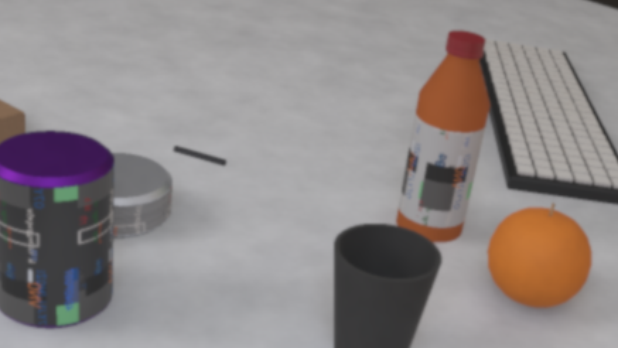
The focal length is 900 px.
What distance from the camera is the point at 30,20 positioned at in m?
1.11

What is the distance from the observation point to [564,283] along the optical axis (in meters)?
0.64

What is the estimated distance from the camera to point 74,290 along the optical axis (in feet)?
1.92

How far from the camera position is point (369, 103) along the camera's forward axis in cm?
100.9

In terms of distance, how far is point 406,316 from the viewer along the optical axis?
55.7 centimetres

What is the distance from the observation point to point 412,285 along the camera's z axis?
1.778ft

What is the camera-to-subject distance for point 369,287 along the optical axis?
54.3 centimetres

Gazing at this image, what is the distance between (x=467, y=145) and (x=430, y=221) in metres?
0.07

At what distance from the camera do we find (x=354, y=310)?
0.56 meters

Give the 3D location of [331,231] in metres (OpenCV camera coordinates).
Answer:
(0.019, 0.048, 0.748)

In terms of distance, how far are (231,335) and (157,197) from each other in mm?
145

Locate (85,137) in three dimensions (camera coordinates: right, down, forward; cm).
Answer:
(-14.3, -2.3, 60.1)

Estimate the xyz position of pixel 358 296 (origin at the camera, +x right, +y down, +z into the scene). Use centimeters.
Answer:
(3.0, 7.5, 55.1)

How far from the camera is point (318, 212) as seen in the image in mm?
773
